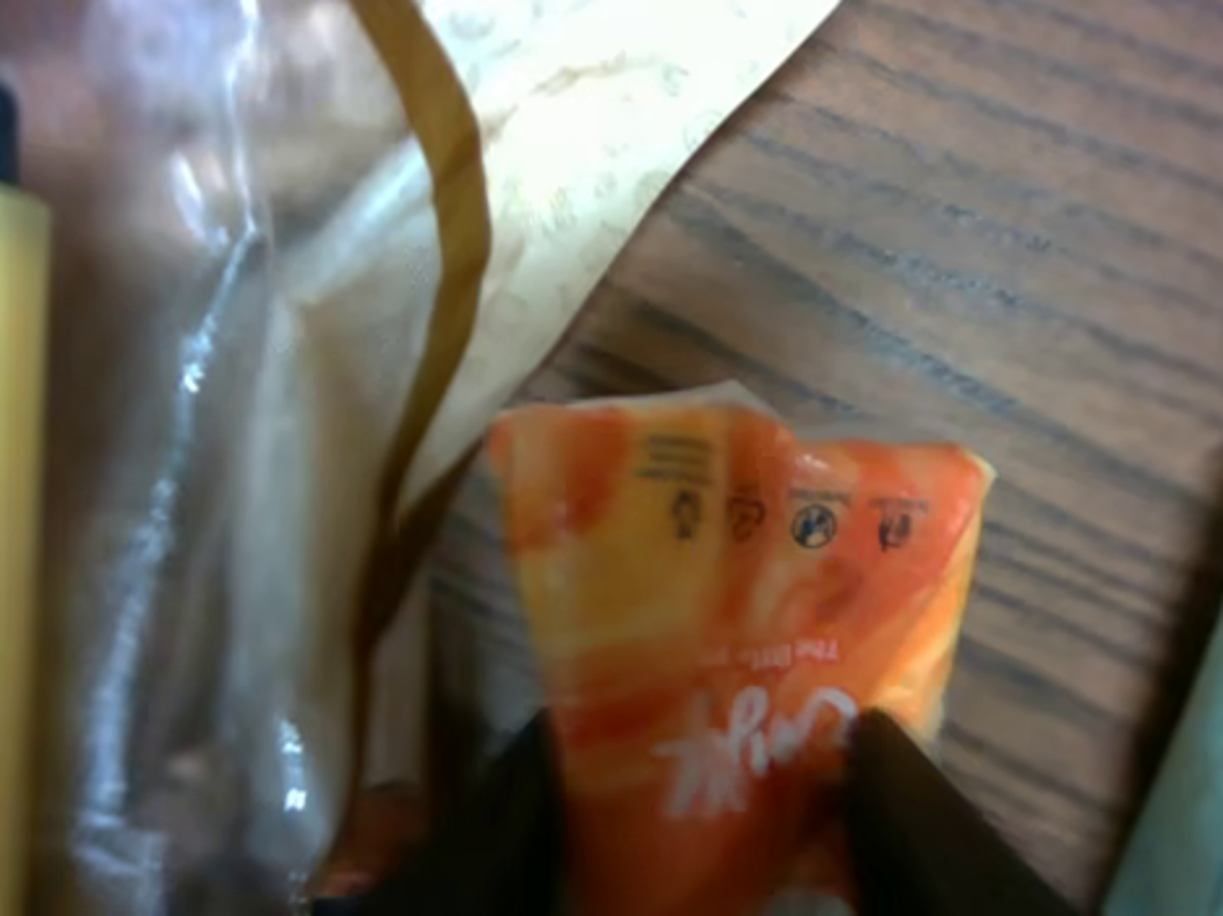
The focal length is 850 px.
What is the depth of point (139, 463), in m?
0.069
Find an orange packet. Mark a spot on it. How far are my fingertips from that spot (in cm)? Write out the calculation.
Where the fingertips would meet: at (723, 753), depth: about 9.5 cm
Orange packet: at (741, 554), depth: about 8.4 cm
Forward = object depth - fingertip depth = 8.4 - 9.5 = -1.1 cm
Right of the fingertips: about 0.2 cm
Down from the fingertips: about -2.4 cm
Straight-line distance = sqrt(forward^2 + right^2 + down^2) = sqrt((-1.1)^2 + 0.2^2 + (-2.4)^2) = 2.6 cm
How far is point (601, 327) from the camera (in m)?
0.108
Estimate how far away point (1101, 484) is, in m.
0.111
